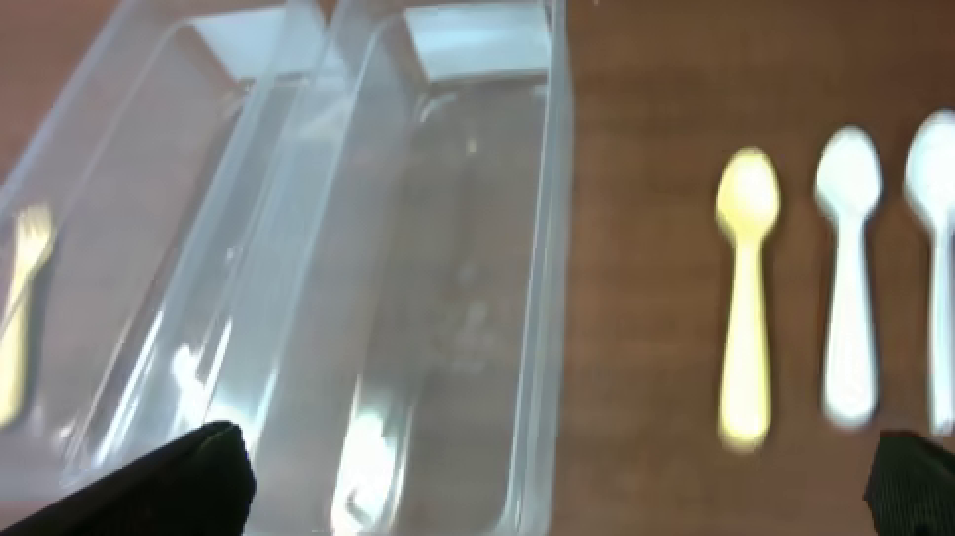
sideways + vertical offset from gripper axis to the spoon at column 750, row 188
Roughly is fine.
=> The gripper should go 11 cm to the right and 6 cm down.
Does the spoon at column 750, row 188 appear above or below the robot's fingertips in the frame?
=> In the frame, the spoon at column 750, row 188 is above the robot's fingertips.
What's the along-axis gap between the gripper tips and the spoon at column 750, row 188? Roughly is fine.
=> 26 cm from the fingertips.
